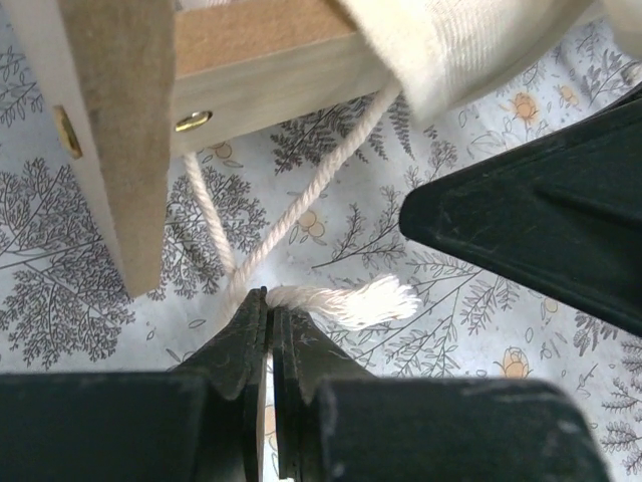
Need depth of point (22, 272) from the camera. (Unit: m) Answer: 0.162 meters.
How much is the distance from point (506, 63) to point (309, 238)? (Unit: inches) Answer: 4.6 inches.
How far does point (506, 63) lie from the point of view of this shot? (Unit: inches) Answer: 4.8 inches.
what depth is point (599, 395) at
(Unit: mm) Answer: 246 millimeters.
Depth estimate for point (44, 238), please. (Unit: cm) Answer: 16.9 centimeters.
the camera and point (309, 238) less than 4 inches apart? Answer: No.
